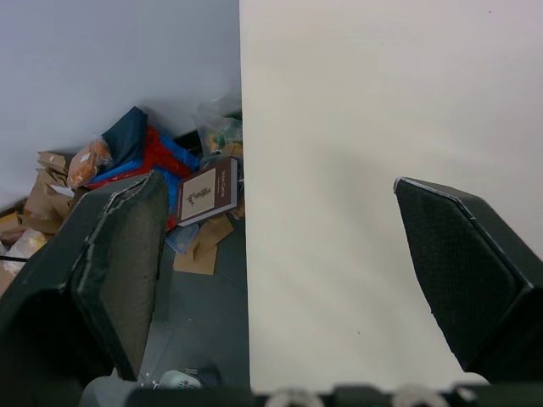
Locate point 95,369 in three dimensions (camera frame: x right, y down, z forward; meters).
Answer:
(-0.034, 0.032, 0.063)

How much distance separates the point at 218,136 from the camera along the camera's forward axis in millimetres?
994

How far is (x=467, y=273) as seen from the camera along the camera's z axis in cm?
6.7

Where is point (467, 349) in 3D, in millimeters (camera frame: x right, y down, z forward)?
(41, 31, 68)

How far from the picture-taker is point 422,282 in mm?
86

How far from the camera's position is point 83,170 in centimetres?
87.4

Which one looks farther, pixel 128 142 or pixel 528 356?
pixel 128 142

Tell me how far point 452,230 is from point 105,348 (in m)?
0.074

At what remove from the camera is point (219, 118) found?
961mm

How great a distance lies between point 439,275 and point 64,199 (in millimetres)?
1061

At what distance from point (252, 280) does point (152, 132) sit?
0.830 meters

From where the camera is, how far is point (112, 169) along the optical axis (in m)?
0.885

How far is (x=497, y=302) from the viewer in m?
0.060

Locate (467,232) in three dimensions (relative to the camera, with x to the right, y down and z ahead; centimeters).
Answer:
(4.0, 0.6, 6.7)

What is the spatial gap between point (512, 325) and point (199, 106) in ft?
3.088

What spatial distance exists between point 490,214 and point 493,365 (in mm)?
30

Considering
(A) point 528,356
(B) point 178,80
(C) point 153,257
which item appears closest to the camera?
(A) point 528,356

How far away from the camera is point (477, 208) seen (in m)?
0.070

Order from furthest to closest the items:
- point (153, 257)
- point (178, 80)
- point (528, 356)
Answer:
1. point (178, 80)
2. point (153, 257)
3. point (528, 356)

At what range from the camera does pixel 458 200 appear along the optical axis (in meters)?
0.072

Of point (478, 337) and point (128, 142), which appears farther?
point (128, 142)

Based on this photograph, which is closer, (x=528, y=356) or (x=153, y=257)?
(x=528, y=356)

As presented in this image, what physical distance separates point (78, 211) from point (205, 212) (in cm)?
89.4
